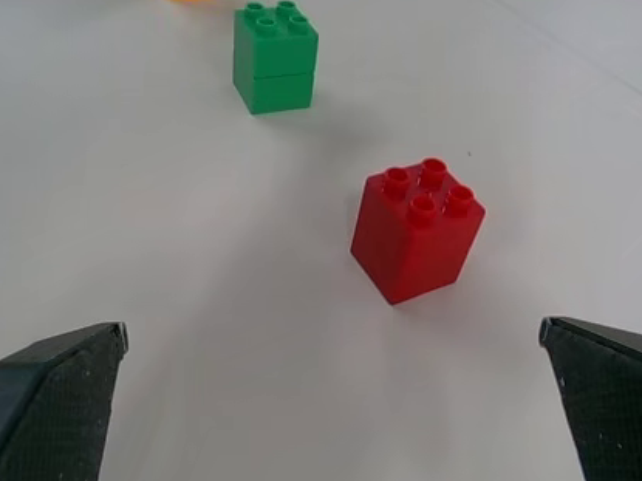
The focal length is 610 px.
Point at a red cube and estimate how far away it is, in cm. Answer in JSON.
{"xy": [420, 218], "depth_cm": 20.1}
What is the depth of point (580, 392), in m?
0.092
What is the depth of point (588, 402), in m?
0.089
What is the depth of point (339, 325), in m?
0.216
